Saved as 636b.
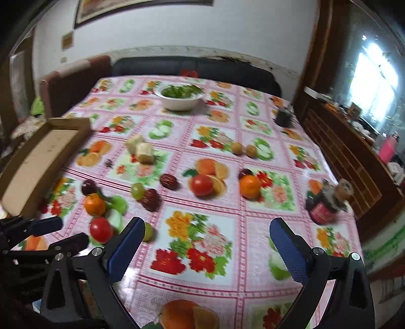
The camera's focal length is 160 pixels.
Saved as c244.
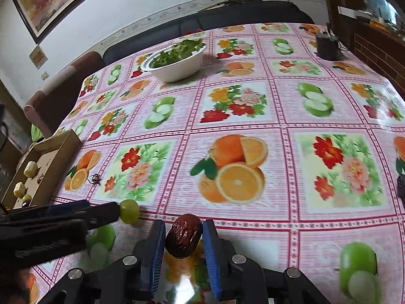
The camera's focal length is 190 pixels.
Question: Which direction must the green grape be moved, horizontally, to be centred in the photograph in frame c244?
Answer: right

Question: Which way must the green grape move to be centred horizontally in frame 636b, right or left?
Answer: right

